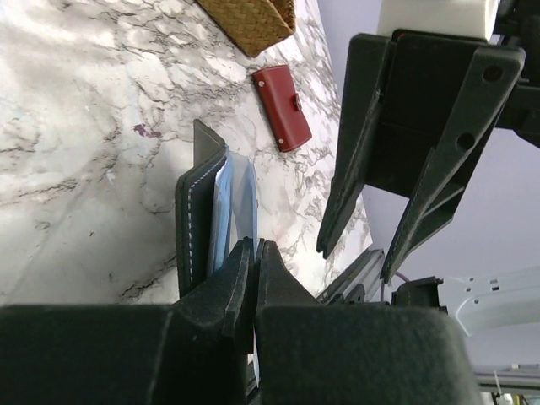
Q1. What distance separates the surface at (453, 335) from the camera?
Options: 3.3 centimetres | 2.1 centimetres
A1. 3.3 centimetres

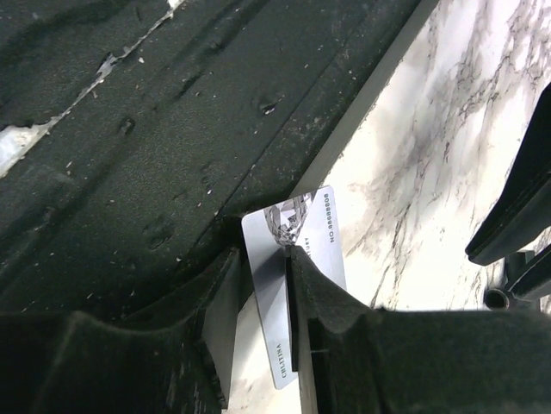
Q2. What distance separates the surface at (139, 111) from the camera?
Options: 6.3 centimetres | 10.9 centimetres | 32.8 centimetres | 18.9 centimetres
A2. 10.9 centimetres

